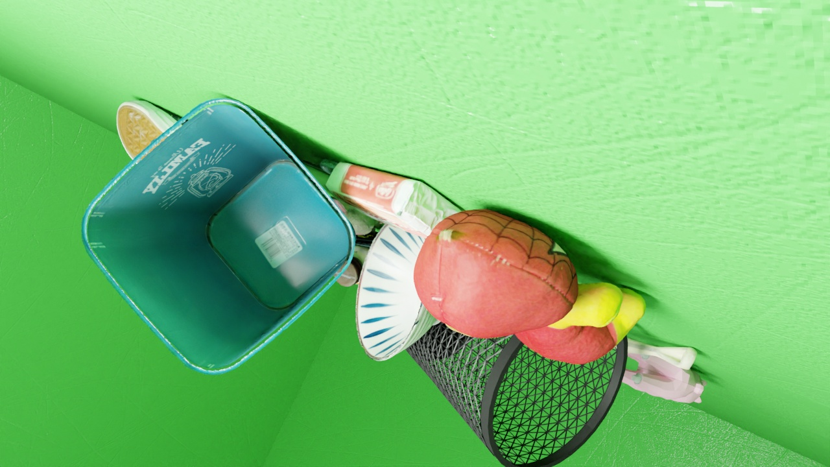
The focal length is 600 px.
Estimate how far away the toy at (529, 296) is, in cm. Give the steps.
Opposite edges: (423, 243), (620, 342)
True size ≈ 18.2 cm
Apparent size = sqrt((620 - 423)^2 + (342 - 243)^2) = 220 px
Depth = focal length * true size / apparent size = 600 * 18.2 / 220 = 49.6 cm
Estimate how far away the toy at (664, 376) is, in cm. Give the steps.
Opposite edges: (626, 370), (702, 392)
True size ≈ 12.1 cm
Apparent size = sqrt((702 - 626)^2 + (392 - 370)^2) = 79 px
Depth = focal length * true size / apparent size = 600 * 12.1 / 79 = 91.9 cm
